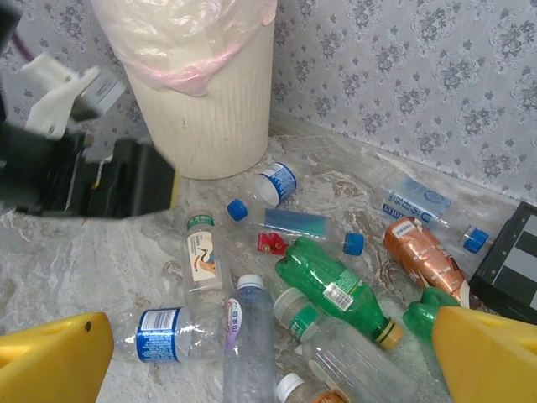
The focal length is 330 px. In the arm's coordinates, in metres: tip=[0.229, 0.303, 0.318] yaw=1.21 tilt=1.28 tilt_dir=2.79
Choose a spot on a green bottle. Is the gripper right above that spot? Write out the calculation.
Green bottle: pixel (336, 290)
Where the gripper would land: below the image
Offset right in the image ≈ 0.065 m
Offset up in the image ≈ 0.164 m
Image right, in the arm's axes = (cos(yaw), sin(yaw)) = (cos(1.21), sin(1.21)) = (0.353, 0.936)
Image up, in the arm's axes = (-sin(yaw), cos(yaw)) = (-0.936, 0.353)
Move = offset right × image right + offset up × image up = 0.065 × (0.353, 0.936) + 0.164 × (-0.936, 0.353) = (-0.131, 0.119) m
Goal = tip + move = (0.229, 0.303) + (-0.131, 0.119) = (0.098, 0.422) m
Length of the move = √((-0.131)² + 0.119²) = 0.177 m
Lined up (within 0.02 m)? 0.177 ≥ 0.02, so no
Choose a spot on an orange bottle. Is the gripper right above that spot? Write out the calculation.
Orange bottle: pixel (419, 253)
Where the gripper would land: below the image
Offset right in the image ≈ 0.179 m
Offset up in the image ≈ 0.215 m
Image right, in the arm's axes = (cos(yaw), sin(yaw)) = (cos(1.21), sin(1.21)) = (0.353, 0.936)
Image up, in the arm's axes = (-sin(yaw), cos(yaw)) = (-0.936, 0.353)
Move = offset right × image right + offset up × image up = 0.179 × (0.353, 0.936) + 0.215 × (-0.936, 0.353) = (-0.138, 0.243) m
Goal = tip + move = (0.229, 0.303) + (-0.138, 0.243) = (0.091, 0.546) m
Length of the move = √((-0.138)² + 0.243²) = 0.279 m
Lined up (within 0.02 m)? 0.279 ≥ 0.02, so no
